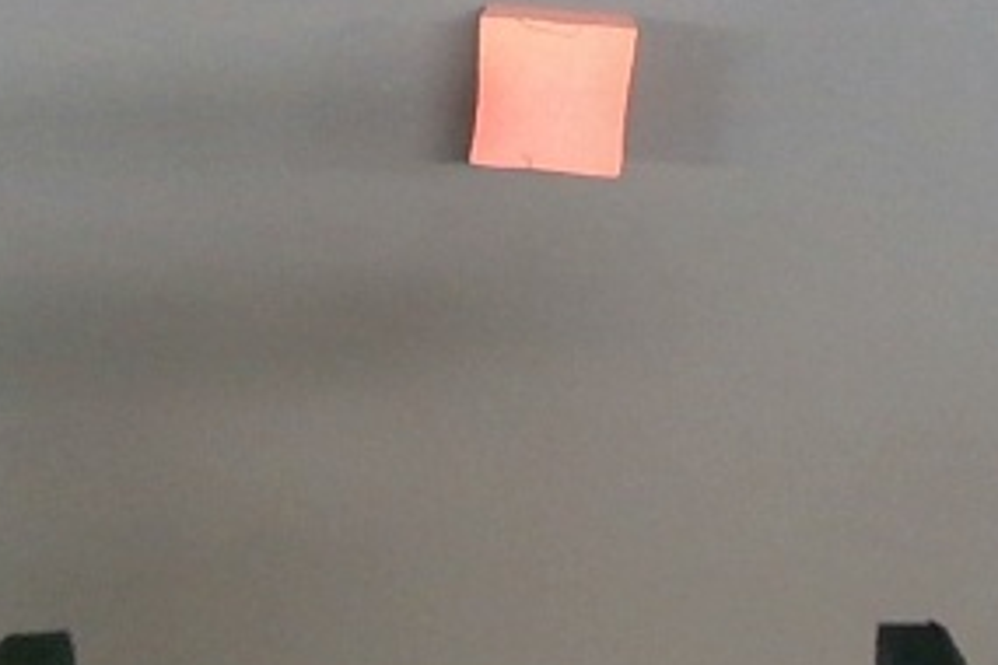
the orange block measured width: 0.058m
